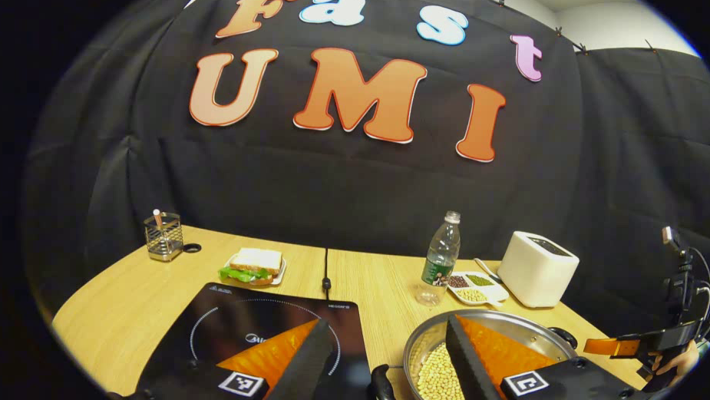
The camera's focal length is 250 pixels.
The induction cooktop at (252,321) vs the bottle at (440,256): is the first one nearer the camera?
yes
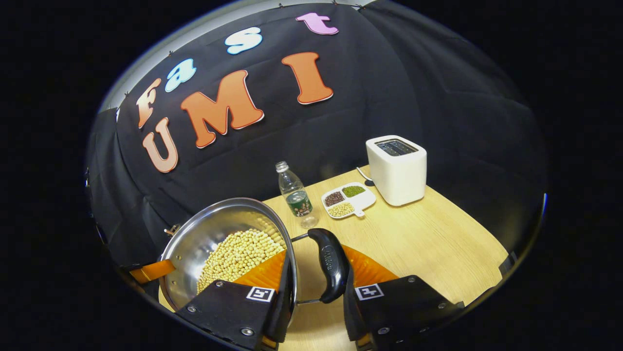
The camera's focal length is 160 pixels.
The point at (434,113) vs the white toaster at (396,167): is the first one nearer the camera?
no
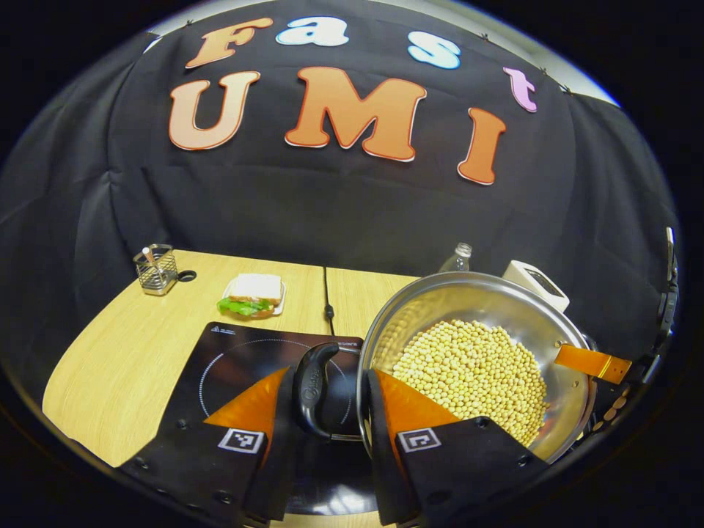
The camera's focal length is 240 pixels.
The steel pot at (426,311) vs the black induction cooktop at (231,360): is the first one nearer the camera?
yes
